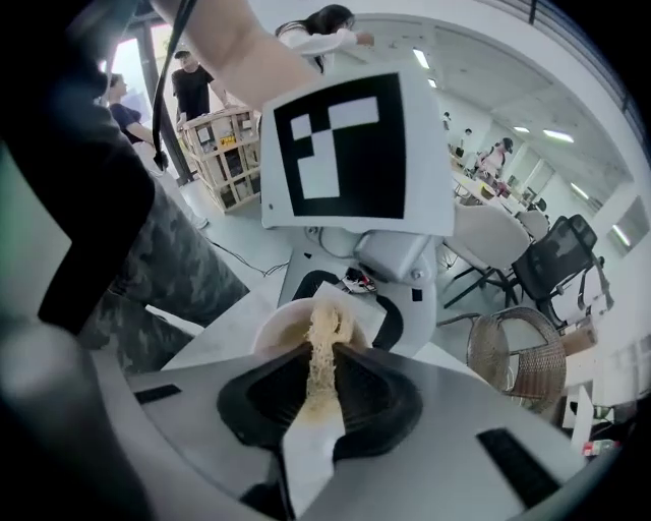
Which is further off, the surface at (425, 189) or the surface at (228, 289)?
A: the surface at (425, 189) B: the surface at (228, 289)
B
The surface at (385, 338) vs the surface at (369, 235), which is nearer the lens?
A: the surface at (369, 235) B: the surface at (385, 338)
A
how far away is the surface at (396, 239) from the camera in this shot
A: 14 centimetres B: 7 centimetres
B
What's the length of the vector from the surface at (334, 220) to the surface at (437, 357)?
A: 24 centimetres B: 48 centimetres
A
